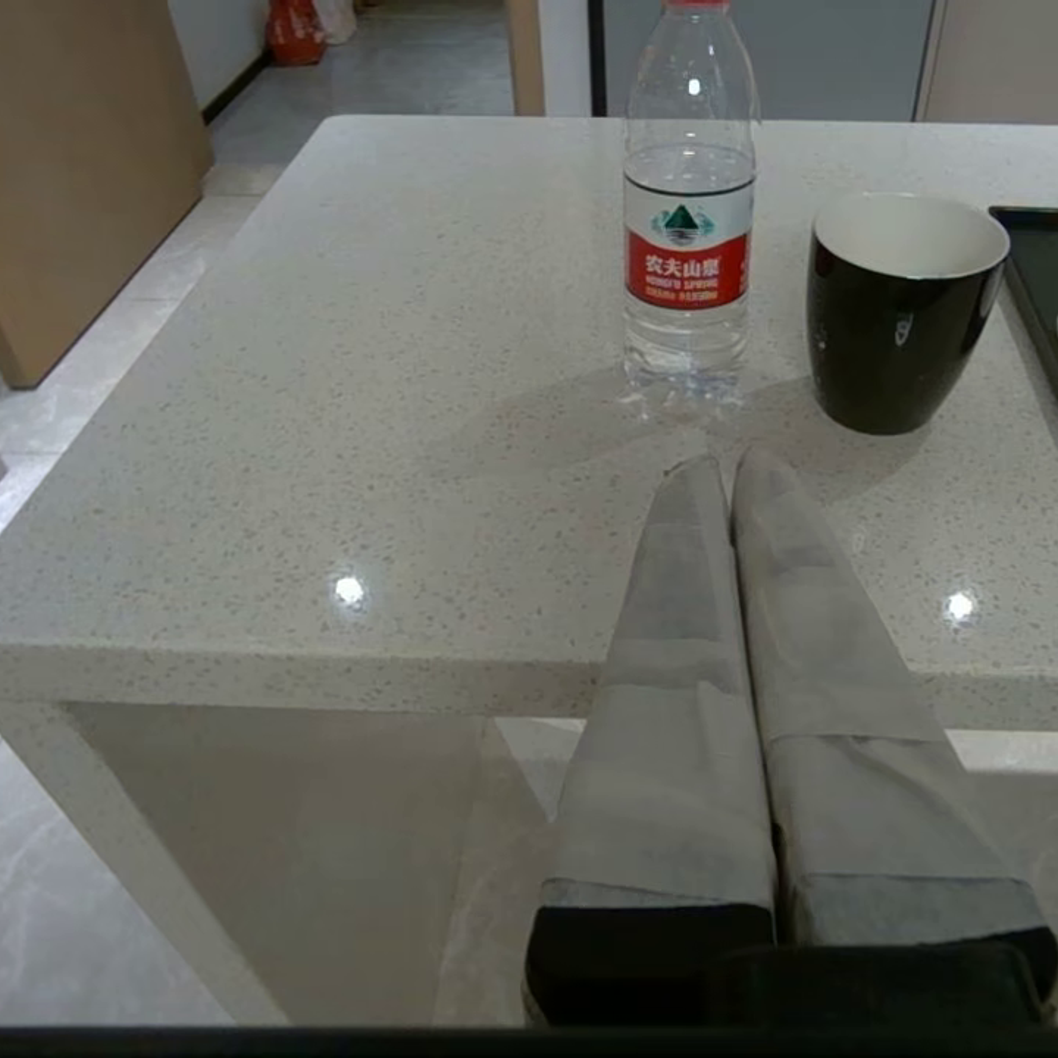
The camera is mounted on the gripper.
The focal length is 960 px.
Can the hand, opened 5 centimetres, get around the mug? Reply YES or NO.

NO

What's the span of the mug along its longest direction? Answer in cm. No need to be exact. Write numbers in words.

twelve centimetres

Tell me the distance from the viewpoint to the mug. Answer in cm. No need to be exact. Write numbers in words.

forty-eight centimetres

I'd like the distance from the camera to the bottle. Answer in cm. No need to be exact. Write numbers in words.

forty-one centimetres

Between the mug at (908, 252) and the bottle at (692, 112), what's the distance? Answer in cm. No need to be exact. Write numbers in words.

fourteen centimetres

